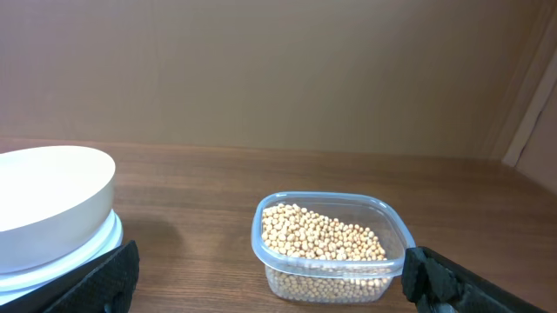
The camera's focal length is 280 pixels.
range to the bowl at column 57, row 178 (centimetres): 35.1
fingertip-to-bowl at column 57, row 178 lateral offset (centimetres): left 27.6
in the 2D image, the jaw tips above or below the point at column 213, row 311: above
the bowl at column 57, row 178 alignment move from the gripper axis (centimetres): left 27.6 / down 10.0
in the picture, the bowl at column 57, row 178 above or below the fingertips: above
